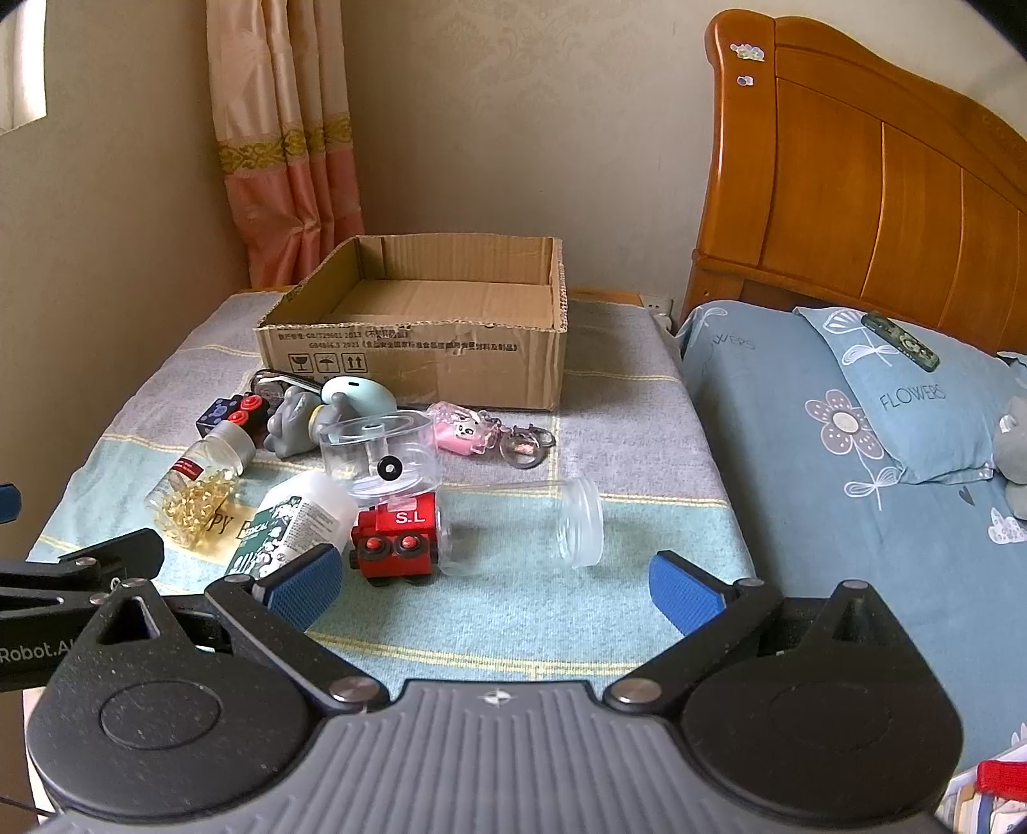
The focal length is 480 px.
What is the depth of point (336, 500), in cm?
24.9
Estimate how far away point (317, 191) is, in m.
0.72
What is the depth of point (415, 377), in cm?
36.8
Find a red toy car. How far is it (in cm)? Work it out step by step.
Pixel: (397, 534)
Opposite edges: (352, 540), (437, 537)
Size in pixels = √((437 − 352)² + (540 − 537)²) = 85 px
Physical size ≈ 4.9 cm
Distance from the camera = focal length × physical size / size in pixels = 480 × 4.9 / 85 = 27.7 cm
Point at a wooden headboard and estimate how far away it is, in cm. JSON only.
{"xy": [861, 183], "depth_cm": 61.1}
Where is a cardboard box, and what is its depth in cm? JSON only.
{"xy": [440, 299], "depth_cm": 51.3}
